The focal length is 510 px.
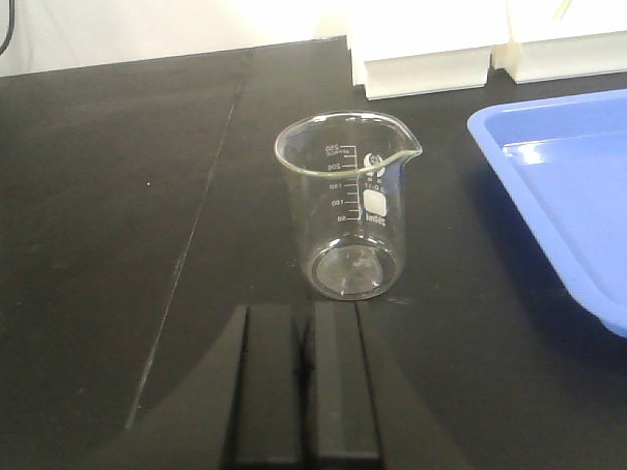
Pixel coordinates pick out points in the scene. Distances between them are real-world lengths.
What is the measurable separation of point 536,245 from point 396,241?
0.311ft

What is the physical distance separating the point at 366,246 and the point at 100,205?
264 mm

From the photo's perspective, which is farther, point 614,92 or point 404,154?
point 614,92

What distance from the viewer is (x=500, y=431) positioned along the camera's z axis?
0.244 metres

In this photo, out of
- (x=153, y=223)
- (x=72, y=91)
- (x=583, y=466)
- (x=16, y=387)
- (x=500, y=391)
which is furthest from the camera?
(x=72, y=91)

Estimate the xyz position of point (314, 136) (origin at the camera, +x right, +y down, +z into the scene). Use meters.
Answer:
(0.000, -0.062, 0.316)

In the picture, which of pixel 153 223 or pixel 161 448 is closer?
pixel 161 448

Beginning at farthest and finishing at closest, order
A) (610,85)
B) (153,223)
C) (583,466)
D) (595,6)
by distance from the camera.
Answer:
(595,6) → (610,85) → (153,223) → (583,466)

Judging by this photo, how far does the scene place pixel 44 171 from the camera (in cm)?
52.0

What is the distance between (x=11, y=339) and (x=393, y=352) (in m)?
0.242

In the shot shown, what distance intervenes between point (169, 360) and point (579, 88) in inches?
18.47

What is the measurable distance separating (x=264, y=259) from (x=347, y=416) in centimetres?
29.0

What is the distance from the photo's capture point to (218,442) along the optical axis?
0.218 feet

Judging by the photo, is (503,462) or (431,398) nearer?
(503,462)

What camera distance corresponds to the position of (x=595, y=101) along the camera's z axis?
16.68 inches

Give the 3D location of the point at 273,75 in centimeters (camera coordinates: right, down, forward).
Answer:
(-5.4, -21.3, 66.6)

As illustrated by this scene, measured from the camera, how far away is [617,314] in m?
0.251

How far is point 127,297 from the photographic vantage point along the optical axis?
1.142 ft

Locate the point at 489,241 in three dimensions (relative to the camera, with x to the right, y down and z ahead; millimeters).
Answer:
(119, 4, 349)

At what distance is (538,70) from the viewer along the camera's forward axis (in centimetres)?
53.2

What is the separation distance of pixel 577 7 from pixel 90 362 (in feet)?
1.945

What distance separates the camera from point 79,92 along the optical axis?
703 millimetres

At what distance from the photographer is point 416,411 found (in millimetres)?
77
